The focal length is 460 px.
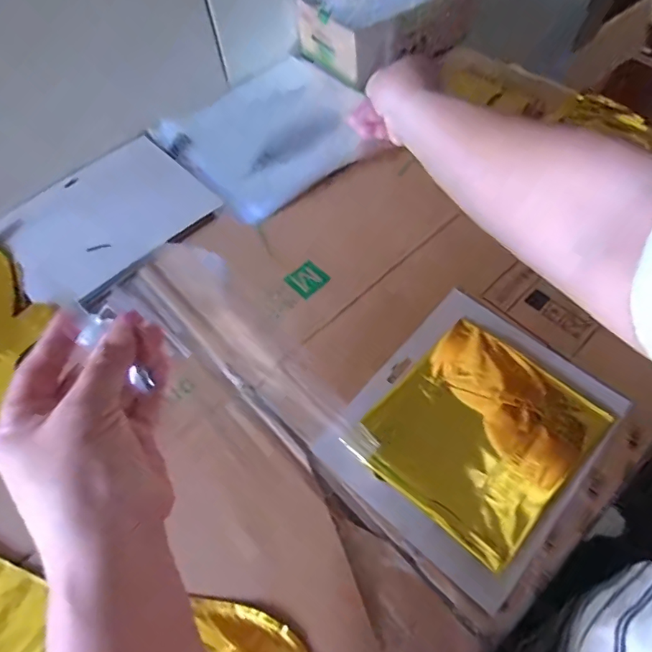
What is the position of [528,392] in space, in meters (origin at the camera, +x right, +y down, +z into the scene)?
(0.159, 0.052, 0.365)

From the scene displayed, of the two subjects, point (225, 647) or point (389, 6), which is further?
point (389, 6)

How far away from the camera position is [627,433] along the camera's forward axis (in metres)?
0.34

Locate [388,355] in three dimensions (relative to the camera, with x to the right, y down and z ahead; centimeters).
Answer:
(5.3, 2.5, 39.8)

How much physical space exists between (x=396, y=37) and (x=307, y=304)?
335 mm

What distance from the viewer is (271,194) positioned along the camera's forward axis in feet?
1.61

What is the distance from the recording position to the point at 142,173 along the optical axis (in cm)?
52.8

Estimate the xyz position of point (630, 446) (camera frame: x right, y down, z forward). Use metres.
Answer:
(0.223, 0.088, 0.340)

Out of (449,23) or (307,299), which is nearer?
(307,299)

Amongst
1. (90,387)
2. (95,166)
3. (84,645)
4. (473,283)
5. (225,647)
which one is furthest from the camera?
(95,166)

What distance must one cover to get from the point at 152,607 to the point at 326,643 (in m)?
0.14

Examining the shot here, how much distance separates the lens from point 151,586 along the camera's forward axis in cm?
21.0

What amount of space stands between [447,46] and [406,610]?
1.920 ft

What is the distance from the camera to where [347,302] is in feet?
1.39

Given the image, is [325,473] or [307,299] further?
[307,299]

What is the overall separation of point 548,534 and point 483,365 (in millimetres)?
127

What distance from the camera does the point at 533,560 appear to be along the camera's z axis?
12.28 inches

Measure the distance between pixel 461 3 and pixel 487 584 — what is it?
0.60 m

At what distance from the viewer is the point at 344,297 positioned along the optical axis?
42.7 centimetres

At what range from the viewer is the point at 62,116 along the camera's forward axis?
654 mm

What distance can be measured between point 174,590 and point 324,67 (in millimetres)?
592

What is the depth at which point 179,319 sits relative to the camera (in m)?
0.42

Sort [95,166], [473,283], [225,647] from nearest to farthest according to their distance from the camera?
[225,647] → [473,283] → [95,166]
